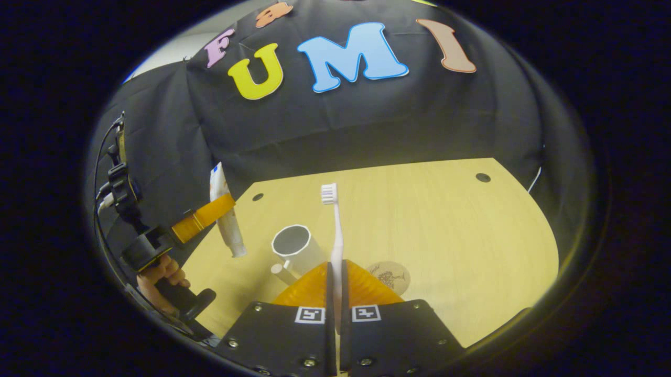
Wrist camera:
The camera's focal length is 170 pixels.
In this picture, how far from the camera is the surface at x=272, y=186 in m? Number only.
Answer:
0.770
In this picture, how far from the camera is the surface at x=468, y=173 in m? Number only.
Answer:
0.439
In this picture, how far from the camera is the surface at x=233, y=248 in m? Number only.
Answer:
0.220
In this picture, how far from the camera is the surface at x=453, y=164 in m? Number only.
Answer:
0.508
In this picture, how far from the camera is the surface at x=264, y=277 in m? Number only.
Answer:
0.318
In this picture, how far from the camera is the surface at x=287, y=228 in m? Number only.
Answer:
0.269
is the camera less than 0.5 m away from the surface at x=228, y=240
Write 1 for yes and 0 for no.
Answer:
1
